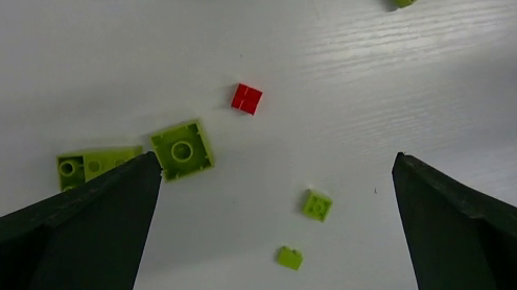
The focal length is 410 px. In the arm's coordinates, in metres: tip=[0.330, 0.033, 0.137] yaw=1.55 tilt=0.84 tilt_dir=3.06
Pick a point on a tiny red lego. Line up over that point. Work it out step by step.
Tiny red lego: at (245, 99)
Going straight down, the gripper lands at: (268, 133)
Gap right in the picture ≈ -0.013 m
Gap up in the picture ≈ 0.023 m
Picture right, in the arm's axes = (cos(yaw), sin(yaw)) = (cos(1.55), sin(1.55)) = (0.021, 1.000)
Picture up, in the arm's axes = (-sin(yaw), cos(yaw)) = (-1.000, 0.021)
Move = gap right × picture right + gap up × picture up = -0.013 × (0.021, 1.000) + 0.023 × (-1.000, 0.021) = (-0.023, -0.013) m
Target = tip + move = (0.330, 0.033) + (-0.023, -0.013) = (0.307, 0.020) m
Length of the move = √((-0.023)² + (-0.013)²) = 0.026 m
Lined up already (within 0.02 m)? 0.026 ≥ 0.02, so no
